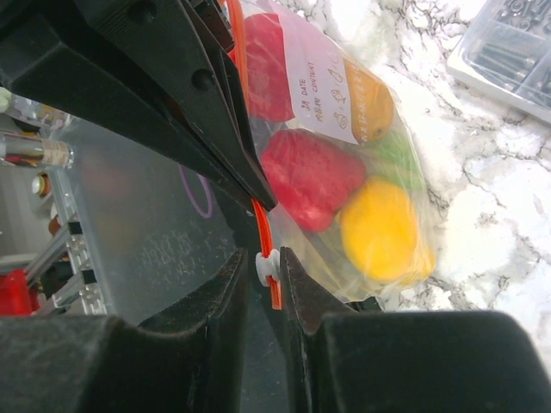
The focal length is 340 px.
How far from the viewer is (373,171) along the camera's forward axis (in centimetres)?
27.4

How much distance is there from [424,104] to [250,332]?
0.37 metres

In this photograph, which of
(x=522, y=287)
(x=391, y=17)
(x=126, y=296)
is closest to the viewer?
(x=522, y=287)

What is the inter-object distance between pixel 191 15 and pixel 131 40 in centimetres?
3.7

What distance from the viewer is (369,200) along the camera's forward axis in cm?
26.7

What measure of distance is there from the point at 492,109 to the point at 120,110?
0.34 meters

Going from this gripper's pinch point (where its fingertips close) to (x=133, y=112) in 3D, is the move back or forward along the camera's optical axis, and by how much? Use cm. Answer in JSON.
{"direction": "back", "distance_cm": 3.3}

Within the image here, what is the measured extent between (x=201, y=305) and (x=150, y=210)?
57.1 cm

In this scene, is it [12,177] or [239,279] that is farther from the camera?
[12,177]

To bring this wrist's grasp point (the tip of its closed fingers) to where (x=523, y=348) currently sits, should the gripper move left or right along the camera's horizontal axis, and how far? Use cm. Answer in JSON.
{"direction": "right", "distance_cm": 3.0}

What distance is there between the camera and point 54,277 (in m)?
0.85

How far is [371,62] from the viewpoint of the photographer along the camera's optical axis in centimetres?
39.0

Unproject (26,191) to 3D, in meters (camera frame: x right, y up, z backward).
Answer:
(-1.730, 0.116, -2.297)

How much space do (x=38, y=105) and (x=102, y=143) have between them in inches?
5.59

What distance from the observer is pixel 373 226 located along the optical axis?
0.26m

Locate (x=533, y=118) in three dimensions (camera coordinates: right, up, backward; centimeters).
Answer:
(23.5, 8.3, -30.7)

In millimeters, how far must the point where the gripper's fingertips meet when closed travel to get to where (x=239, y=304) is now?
49

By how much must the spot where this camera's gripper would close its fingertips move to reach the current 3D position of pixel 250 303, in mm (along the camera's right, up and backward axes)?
(-32, -116, -334)

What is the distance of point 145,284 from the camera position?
620mm

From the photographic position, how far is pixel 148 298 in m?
0.61

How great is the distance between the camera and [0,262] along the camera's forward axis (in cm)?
181.0

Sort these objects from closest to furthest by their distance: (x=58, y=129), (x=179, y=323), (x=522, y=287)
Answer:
(x=179, y=323) → (x=522, y=287) → (x=58, y=129)

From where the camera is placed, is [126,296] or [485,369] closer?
[485,369]

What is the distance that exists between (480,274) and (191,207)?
16.15 inches

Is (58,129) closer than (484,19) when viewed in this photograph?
No

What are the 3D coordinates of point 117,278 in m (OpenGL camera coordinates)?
(-0.320, -0.140, -0.670)

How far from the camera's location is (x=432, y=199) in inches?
13.95
